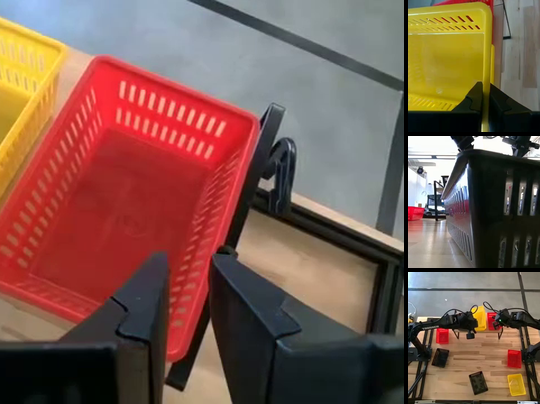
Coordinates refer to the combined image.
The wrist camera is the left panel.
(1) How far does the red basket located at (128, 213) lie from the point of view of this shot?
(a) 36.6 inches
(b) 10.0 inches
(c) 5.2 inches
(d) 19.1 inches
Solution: (b)
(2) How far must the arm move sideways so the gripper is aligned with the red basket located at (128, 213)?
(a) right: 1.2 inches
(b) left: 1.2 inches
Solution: (b)
